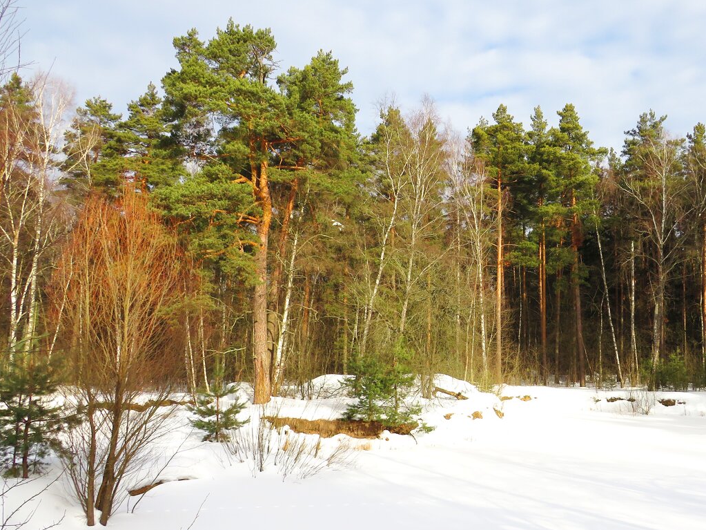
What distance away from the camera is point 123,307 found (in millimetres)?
5277

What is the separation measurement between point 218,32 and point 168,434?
12228 millimetres

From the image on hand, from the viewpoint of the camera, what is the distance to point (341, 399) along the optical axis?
14.7m

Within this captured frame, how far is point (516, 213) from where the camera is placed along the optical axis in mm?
27243

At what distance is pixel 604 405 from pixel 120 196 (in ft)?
63.8

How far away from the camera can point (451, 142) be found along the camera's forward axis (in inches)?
800

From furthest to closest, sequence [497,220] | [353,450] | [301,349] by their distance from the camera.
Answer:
1. [497,220]
2. [301,349]
3. [353,450]

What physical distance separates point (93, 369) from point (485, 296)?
1811 cm

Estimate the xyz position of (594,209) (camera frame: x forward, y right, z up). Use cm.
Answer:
(2269, 1199, 274)

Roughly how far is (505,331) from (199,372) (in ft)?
48.6

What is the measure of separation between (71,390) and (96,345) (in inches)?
21.4

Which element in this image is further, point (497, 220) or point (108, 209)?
point (497, 220)

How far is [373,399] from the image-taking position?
11.2m

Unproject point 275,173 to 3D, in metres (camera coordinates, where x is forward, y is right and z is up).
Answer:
(14.21, -2.41, 2.84)

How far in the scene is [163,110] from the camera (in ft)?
48.5

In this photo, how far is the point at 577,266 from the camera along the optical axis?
24.1 meters

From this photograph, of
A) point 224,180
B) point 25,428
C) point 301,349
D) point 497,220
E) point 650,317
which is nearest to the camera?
point 25,428

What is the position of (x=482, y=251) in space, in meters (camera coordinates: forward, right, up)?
(20.95, 5.90, 0.63)

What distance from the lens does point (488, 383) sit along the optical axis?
52.8 feet

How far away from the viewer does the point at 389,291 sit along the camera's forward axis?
645 inches

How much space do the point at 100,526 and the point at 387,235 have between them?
12454 mm

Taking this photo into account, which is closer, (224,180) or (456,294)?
(224,180)

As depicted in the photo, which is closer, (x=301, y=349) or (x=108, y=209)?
(x=108, y=209)
